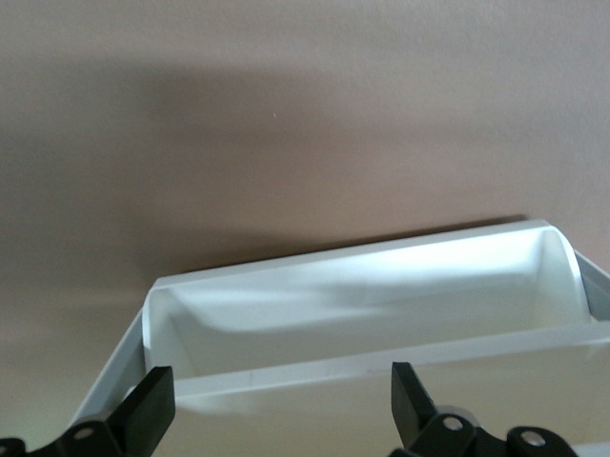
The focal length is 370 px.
Along the viewing direction, how far away is point 394,237?
0.243 m
How far is point 114,378 located from point 134,280?
0.078 m
Checking: how far is point 559,99 from my camera right now?
0.204 m
Which is closer to where the photo was taken from, point 114,378 or point 134,280?
point 114,378
how far away is point 70,86 from point 542,270
0.285 m
